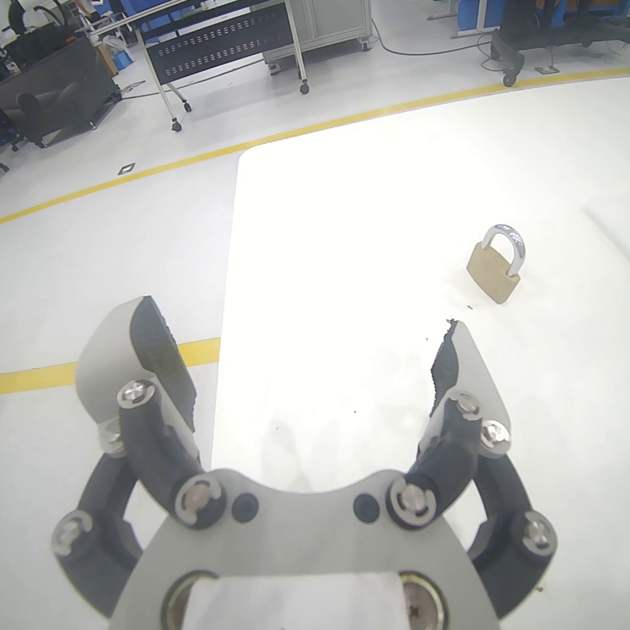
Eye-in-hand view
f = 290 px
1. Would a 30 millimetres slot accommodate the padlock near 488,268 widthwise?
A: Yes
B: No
B: No
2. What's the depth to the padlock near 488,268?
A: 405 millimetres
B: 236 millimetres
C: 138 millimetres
B: 236 millimetres
